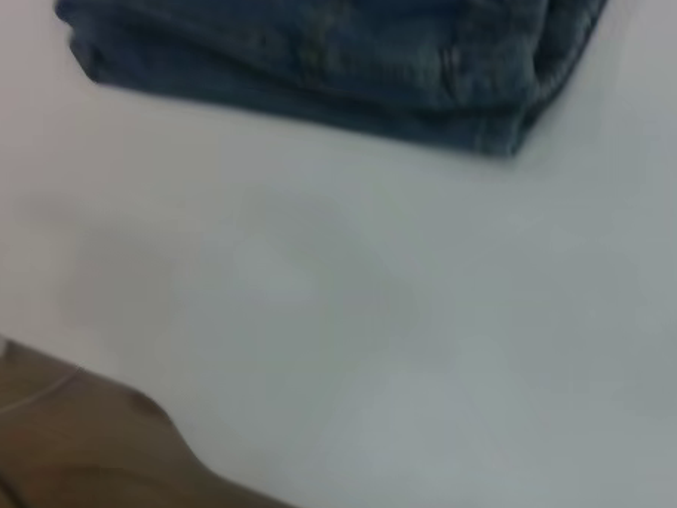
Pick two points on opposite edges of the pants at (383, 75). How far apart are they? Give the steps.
Physical size ~ 26.0 cm
Opposite edges: (86, 75), (570, 75)
Size in the image = 570 - 86 = 484 px
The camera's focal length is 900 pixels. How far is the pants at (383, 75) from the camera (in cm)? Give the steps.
Depth = focal length * physical size / size in the image = 900 * 26.0 / 484 = 48.3 cm
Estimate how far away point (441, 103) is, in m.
0.456
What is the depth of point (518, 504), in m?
0.434
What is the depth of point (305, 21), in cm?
45.9
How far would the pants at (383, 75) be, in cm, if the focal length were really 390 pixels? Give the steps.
Depth = focal length * physical size / size in the image = 390 * 26.0 / 484 = 21.0 cm
